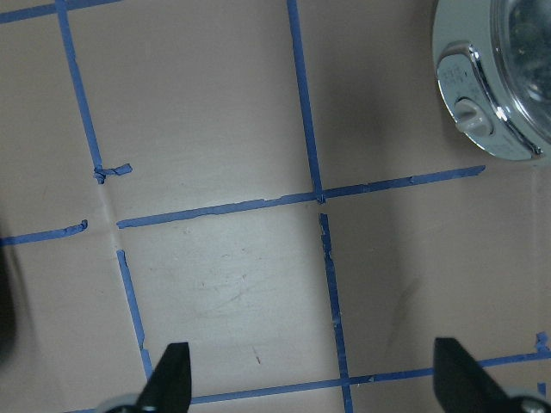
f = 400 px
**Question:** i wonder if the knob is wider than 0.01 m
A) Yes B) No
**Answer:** A

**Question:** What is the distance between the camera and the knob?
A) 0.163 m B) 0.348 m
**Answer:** B

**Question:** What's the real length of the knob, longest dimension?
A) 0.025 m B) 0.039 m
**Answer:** B

